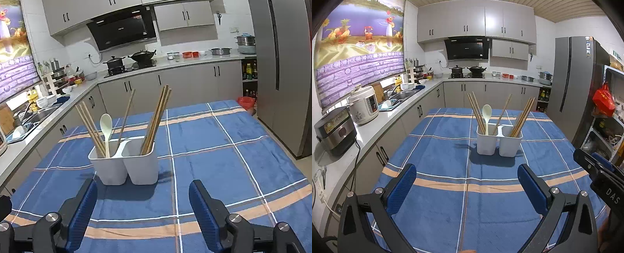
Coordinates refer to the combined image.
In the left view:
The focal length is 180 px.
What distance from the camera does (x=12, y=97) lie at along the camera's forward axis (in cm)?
128.9

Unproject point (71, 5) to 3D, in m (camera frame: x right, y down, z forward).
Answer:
(-1.122, -1.719, 1.856)

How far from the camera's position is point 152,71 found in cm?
219.0

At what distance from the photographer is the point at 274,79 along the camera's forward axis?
4.867ft

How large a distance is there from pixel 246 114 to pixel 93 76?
2355 mm

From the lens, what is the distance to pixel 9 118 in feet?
3.994

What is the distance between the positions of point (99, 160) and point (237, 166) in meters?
0.329

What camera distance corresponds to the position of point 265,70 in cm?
161.5

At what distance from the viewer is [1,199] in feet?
0.336

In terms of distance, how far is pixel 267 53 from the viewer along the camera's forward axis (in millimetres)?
1486

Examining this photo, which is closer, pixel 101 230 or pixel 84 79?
pixel 101 230

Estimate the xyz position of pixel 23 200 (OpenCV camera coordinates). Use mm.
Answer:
(-397, 219, 393)

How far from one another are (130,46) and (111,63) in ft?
1.437

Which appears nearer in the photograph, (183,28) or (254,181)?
(254,181)

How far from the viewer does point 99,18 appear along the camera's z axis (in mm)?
2053

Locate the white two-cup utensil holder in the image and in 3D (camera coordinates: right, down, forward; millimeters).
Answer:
(127,163), at (-62, 81, 376)

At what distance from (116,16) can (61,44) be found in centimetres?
102.4

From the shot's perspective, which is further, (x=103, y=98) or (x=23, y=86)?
(x=103, y=98)
